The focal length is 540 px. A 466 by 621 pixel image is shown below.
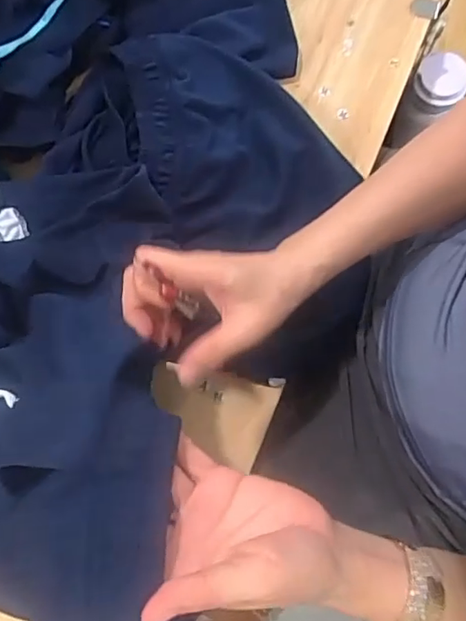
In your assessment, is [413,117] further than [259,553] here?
Yes

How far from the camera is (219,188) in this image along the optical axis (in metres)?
0.48

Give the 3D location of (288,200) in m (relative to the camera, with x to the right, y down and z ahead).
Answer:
(0.050, -0.099, 0.488)

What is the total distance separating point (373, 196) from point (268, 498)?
21.8 cm

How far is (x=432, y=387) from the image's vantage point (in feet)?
1.34

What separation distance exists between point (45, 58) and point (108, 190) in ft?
0.42

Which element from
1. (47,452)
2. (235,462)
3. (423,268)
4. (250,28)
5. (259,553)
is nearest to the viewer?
(259,553)

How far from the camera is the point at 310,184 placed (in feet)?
1.62

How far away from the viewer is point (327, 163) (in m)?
0.50

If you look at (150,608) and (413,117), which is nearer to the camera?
(150,608)

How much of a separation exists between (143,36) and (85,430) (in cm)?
39.6

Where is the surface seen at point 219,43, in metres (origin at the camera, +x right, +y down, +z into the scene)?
(-0.013, -0.258, 0.526)

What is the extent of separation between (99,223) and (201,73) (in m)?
0.17

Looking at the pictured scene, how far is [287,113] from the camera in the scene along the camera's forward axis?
0.52 metres

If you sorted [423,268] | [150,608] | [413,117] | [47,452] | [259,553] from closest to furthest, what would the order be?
[150,608] < [259,553] < [47,452] < [423,268] < [413,117]

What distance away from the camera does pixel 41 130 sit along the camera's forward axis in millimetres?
495

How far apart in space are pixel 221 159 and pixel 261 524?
0.32 m

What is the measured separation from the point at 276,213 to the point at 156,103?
14.8cm

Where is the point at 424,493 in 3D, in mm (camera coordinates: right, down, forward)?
(157, 150, 443)

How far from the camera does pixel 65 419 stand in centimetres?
29.5

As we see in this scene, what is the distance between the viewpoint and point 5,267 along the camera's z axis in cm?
45.9

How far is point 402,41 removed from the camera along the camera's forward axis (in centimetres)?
56.0

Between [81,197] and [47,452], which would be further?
[81,197]
